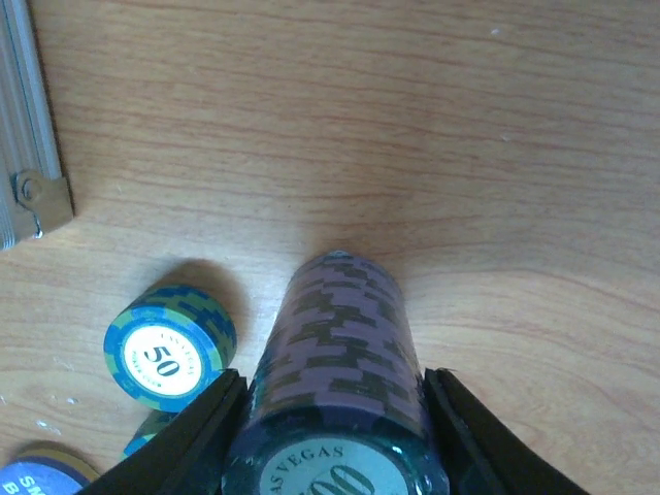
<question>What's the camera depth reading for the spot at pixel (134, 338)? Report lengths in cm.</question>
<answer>Around 12.6 centimeters.</answer>
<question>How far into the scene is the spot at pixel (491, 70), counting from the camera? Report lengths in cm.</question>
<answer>Somewhere near 10.9 centimeters.</answer>
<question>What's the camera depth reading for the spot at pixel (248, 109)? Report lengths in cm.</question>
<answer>The camera is 11.7 centimeters from the spot at pixel (248, 109).</answer>
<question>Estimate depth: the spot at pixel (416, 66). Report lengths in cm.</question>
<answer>Its depth is about 11.0 centimeters.</answer>
